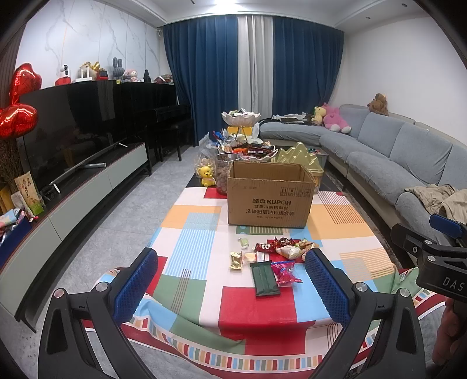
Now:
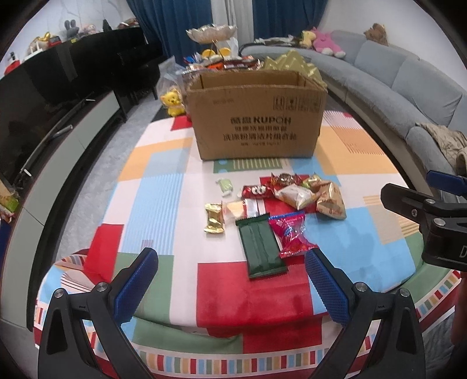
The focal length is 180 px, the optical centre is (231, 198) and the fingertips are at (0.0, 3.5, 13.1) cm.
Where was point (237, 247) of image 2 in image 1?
[249, 278]
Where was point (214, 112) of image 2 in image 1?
[243, 193]
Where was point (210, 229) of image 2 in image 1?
[233, 267]
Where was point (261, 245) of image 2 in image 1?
[265, 278]
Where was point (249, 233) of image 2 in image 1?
[258, 271]
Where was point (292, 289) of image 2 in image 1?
[284, 306]
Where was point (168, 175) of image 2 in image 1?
[203, 230]
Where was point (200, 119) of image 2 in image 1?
[233, 196]
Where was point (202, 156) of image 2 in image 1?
[229, 221]
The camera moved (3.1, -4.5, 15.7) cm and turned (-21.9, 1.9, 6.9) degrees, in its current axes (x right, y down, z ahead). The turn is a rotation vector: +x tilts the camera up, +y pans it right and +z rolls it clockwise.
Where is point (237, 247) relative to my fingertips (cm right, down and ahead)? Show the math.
In image 1: (249, 278)
Lens distortion: too large to triangulate
Depth ≈ 24.9 cm
Right of the camera ≈ 0.8 cm
Down from the camera ≈ 7.0 cm
Offset = (right, down, depth) - fingertips = (0.8, 7.0, 24.9) - (0.0, 3.5, 13.1) = (0.8, 3.5, 11.8) cm
Between the fingers? no
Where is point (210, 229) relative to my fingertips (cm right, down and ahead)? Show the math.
In image 1: (233, 267)
Lens distortion: too large to triangulate
Depth ≈ 25.9 cm
Right of the camera ≈ -3.1 cm
Down from the camera ≈ 4.7 cm
Offset = (right, down, depth) - fingertips = (-3.1, 4.7, 25.9) - (0.0, 3.5, 13.1) = (-3.1, 1.2, 12.8) cm
Between the fingers? no
